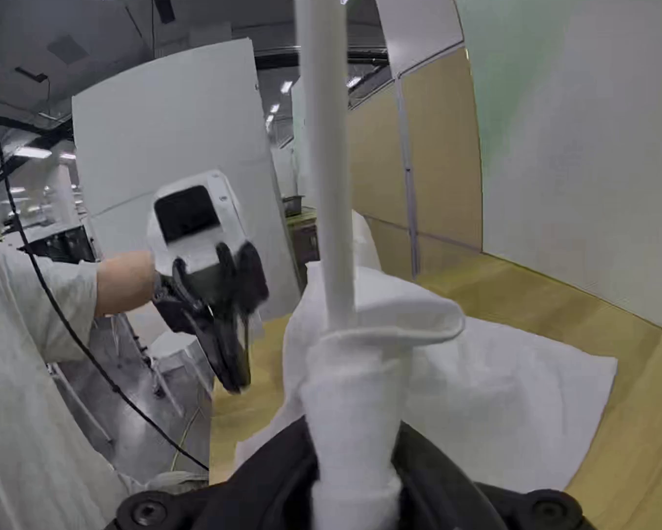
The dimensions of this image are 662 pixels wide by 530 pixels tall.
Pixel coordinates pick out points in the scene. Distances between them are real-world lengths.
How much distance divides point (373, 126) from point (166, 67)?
1317mm

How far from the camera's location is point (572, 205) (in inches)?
17.92

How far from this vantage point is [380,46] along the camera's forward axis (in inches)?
202.94

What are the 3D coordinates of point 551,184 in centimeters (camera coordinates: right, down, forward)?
(51.3, -20.1, 50.0)

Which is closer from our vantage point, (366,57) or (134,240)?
(134,240)

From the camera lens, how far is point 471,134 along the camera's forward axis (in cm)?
70.5

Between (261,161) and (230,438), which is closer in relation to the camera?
(230,438)

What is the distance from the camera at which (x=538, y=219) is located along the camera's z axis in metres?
0.562

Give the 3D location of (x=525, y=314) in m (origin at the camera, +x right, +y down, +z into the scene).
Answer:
(0.388, 0.094, 0.457)

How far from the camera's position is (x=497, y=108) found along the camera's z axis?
1.896ft

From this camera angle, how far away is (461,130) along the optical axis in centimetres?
74.0

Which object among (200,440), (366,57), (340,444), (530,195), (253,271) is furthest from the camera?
(366,57)

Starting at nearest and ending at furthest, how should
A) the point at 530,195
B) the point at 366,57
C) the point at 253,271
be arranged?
the point at 253,271 < the point at 530,195 < the point at 366,57

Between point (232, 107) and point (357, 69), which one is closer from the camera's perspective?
point (232, 107)

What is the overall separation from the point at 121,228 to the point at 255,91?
1.160 m

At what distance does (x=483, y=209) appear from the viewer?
0.744 metres

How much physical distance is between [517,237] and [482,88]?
0.433 m

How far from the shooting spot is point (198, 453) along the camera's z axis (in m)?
1.055

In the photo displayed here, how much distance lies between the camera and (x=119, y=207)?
54.63 inches

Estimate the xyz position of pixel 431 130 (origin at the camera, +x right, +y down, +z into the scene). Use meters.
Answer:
(0.351, -0.487, 0.878)

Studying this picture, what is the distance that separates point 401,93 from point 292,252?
1.097 m

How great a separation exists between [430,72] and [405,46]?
0.722ft

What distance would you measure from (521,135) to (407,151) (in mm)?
572
